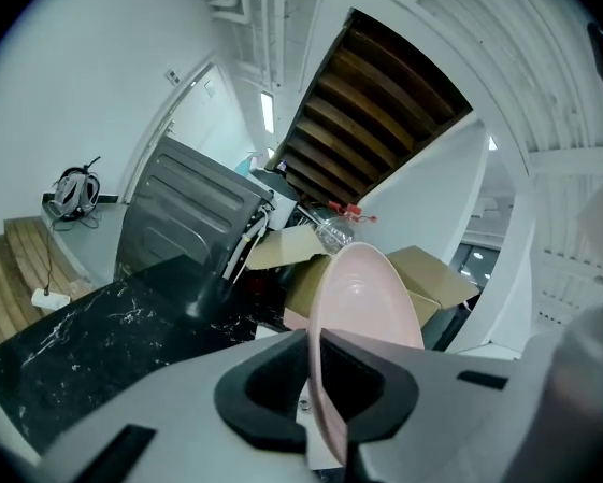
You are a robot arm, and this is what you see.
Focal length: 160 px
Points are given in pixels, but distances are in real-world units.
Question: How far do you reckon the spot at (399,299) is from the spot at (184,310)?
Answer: 37.3 centimeters

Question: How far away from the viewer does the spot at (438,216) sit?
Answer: 96.6 centimeters

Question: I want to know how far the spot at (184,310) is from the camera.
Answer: 26.0 centimeters

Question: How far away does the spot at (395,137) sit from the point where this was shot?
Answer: 134.2 centimeters

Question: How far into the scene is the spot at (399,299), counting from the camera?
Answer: 20.5 centimeters

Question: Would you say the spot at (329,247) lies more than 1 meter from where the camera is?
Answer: nope

